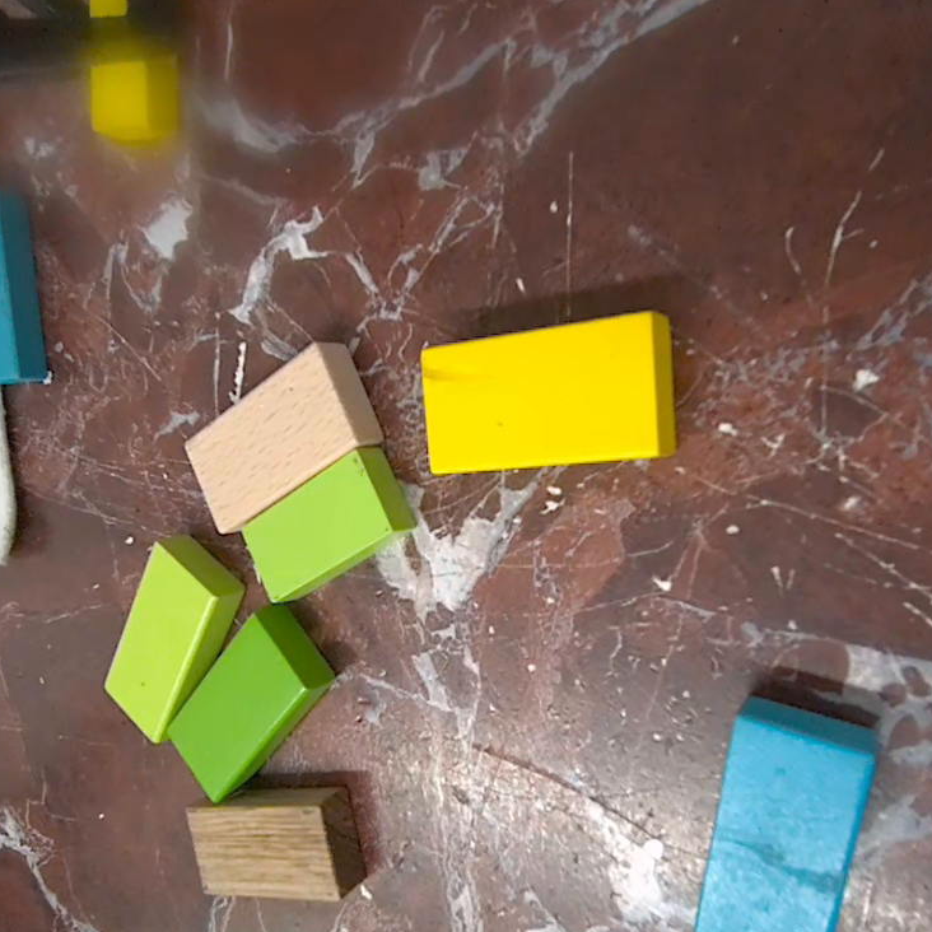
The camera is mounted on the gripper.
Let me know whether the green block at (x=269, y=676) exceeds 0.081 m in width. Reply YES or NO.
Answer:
NO
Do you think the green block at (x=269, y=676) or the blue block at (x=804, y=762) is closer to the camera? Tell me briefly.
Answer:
The nearer one is the blue block.
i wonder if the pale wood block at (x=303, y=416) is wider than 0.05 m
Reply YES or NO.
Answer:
NO
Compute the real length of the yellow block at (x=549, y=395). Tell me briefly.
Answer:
Probably 0.062 m.
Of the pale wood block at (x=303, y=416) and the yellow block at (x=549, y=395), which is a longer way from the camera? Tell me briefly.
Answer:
The more distant is the pale wood block.
